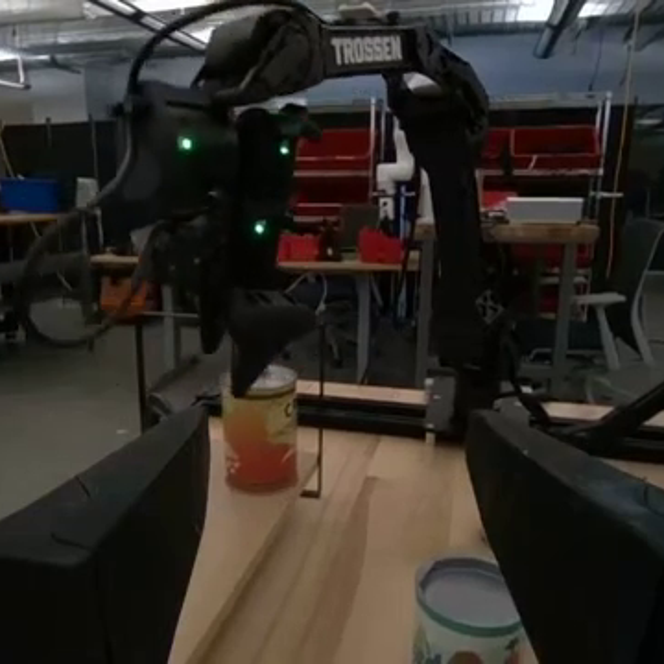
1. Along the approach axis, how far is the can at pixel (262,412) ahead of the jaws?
approx. 36.0 centimetres
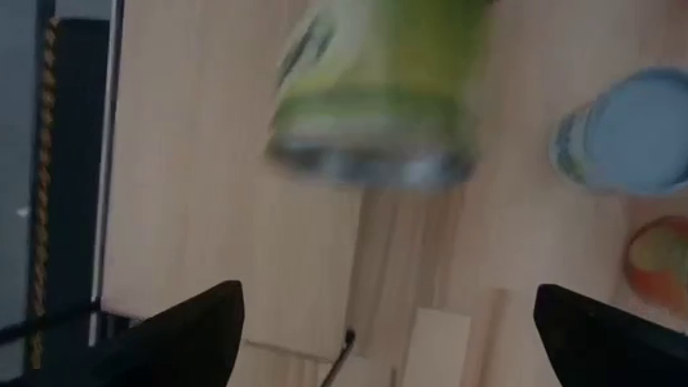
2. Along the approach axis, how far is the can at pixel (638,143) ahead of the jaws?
approx. 11.6 centimetres
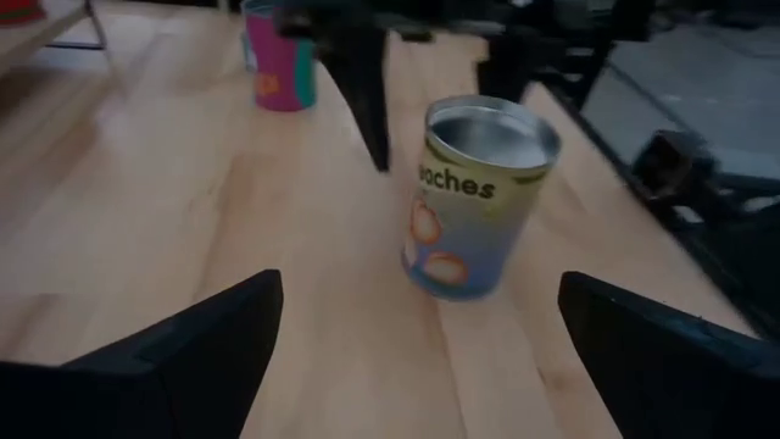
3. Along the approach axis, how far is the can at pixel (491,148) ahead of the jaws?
approx. 9.2 centimetres
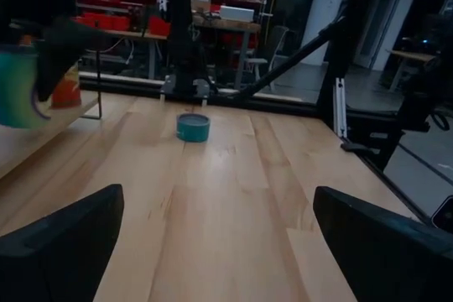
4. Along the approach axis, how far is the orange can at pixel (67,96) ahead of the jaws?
approx. 35.3 centimetres
